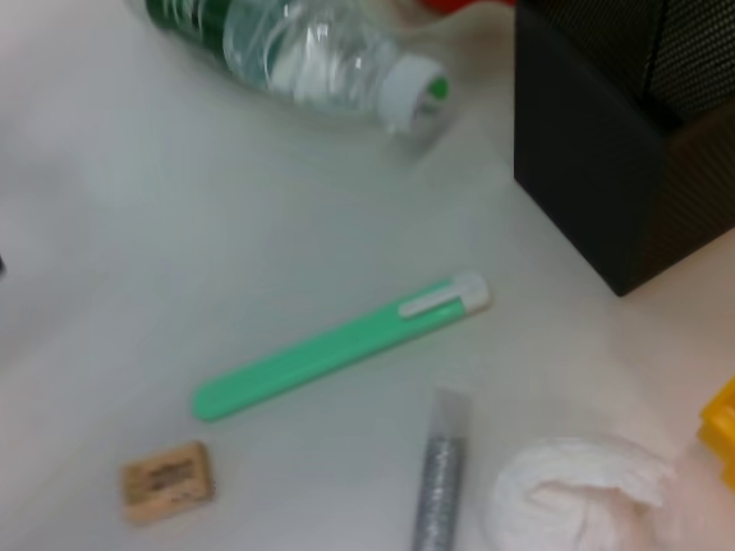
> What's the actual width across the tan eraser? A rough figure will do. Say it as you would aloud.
twenty-three millimetres
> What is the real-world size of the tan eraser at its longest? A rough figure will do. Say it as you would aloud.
thirty-three millimetres
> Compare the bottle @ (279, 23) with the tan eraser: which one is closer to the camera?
the tan eraser
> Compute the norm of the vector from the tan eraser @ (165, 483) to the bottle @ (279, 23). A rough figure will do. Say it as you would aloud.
two hundred one millimetres
